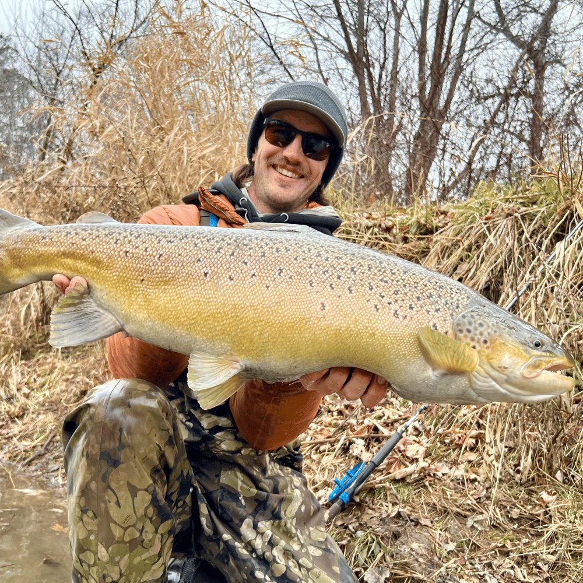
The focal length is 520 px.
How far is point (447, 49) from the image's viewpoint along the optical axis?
7613mm

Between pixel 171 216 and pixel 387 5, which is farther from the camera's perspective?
pixel 387 5

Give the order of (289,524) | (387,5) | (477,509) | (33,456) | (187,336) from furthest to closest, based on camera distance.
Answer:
(387,5)
(33,456)
(477,509)
(289,524)
(187,336)

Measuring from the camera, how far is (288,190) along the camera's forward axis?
292 centimetres

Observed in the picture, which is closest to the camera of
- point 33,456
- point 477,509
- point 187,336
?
point 187,336

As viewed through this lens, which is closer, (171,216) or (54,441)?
(171,216)

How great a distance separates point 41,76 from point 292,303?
10.4m

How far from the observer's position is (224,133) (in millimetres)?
4871

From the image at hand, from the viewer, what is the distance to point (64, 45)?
5285 millimetres

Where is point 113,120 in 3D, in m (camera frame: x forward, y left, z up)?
(4.84, 1.66, 1.59)

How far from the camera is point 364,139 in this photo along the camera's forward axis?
644cm

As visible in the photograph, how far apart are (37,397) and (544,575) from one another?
4.50 m

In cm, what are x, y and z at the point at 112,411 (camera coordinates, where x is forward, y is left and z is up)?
(212, 73, -49)

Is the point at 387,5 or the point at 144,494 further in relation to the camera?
the point at 387,5

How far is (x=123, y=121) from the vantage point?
15.8 ft

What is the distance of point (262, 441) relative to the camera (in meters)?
2.37

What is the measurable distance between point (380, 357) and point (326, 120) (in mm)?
1646

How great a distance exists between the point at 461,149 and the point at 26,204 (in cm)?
466

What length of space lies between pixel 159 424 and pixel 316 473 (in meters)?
1.67

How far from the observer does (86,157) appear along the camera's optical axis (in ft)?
16.3

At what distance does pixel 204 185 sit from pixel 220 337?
9.90 ft

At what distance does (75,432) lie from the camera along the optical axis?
216 centimetres

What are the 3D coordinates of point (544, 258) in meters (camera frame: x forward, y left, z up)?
(3.67, -1.79, 0.23)
